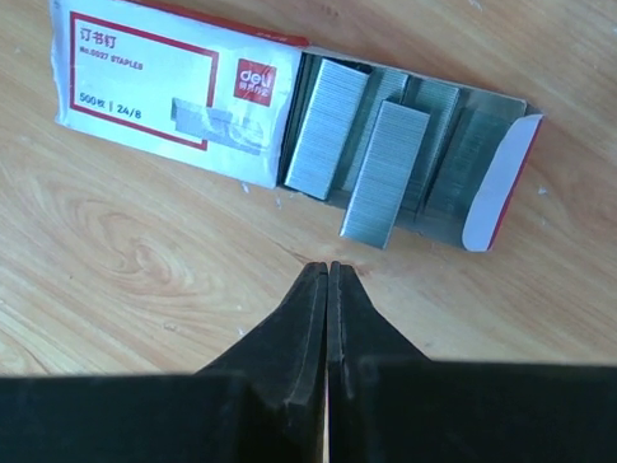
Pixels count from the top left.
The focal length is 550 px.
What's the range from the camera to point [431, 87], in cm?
12.7 centimetres
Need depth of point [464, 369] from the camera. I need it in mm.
34 millimetres
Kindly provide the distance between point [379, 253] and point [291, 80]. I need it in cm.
5.7 centimetres
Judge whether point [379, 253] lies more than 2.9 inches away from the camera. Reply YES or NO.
YES
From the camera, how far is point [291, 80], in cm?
13.3 centimetres
